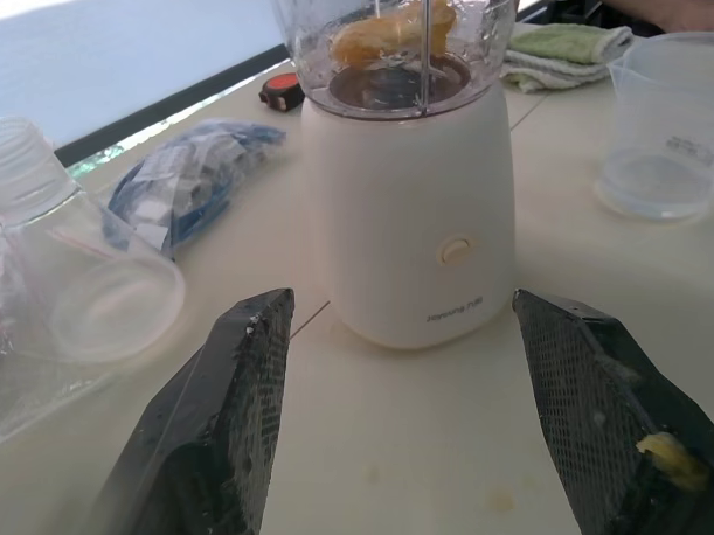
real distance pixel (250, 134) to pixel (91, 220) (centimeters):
20.1
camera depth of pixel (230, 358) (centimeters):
6.8
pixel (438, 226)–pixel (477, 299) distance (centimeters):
6.3
